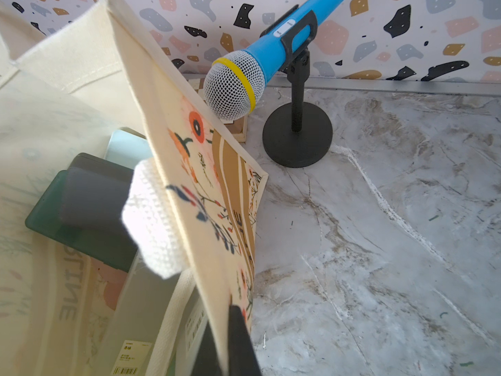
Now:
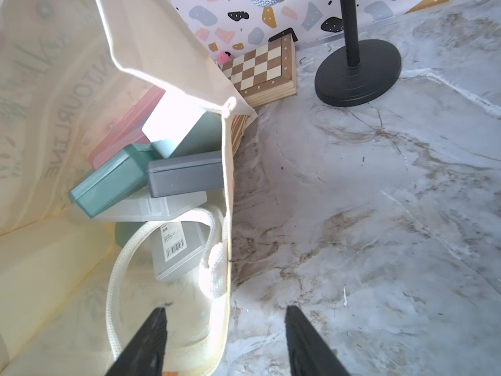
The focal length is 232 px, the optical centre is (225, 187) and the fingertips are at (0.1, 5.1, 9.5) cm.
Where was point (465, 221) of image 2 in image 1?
[349, 291]
